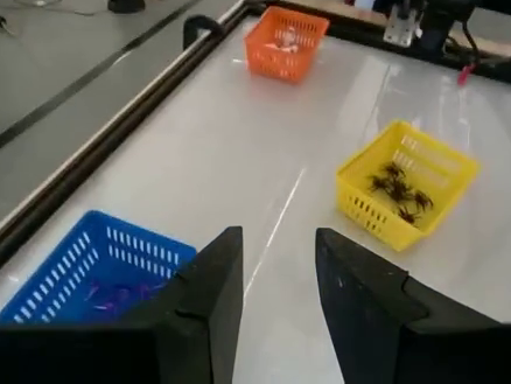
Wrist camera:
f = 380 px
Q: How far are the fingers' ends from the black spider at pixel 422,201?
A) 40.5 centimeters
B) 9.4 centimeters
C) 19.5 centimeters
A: A
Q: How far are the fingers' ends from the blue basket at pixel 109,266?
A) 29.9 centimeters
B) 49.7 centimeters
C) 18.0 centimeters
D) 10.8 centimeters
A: A
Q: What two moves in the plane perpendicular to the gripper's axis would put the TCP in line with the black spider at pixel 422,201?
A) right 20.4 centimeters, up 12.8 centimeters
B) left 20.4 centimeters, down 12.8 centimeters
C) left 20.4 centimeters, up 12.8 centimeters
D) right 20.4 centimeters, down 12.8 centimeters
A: D
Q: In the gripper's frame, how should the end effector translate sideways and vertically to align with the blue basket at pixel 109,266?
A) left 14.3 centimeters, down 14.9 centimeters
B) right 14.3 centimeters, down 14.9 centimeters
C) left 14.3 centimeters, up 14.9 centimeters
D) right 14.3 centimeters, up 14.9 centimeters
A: A
